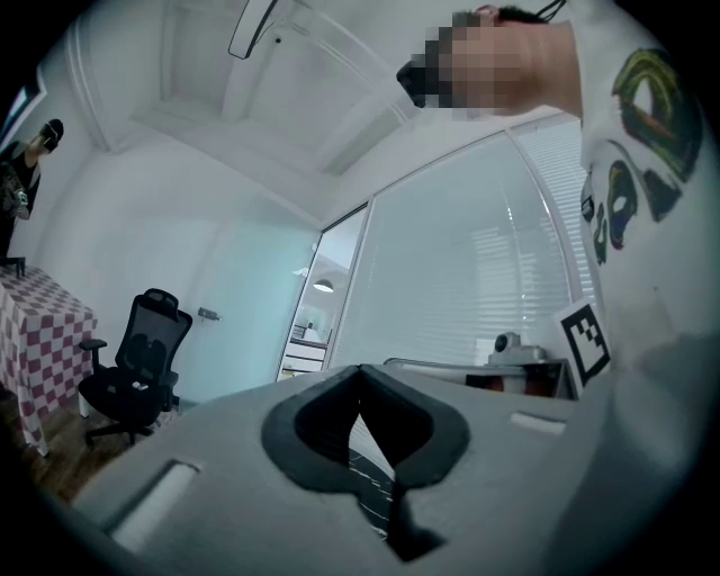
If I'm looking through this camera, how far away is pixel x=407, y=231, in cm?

Roughly 94.1 centimeters.

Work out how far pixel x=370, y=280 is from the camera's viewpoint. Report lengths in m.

Its depth is about 1.029 meters.

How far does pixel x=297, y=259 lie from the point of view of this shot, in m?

Maybe 1.914 meters.

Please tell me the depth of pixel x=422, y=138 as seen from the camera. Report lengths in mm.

Somewhere near 1169 millimeters.

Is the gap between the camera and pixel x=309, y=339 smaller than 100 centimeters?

Nope

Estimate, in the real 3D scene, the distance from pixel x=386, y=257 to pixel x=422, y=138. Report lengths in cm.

roughly 118.7 centimeters

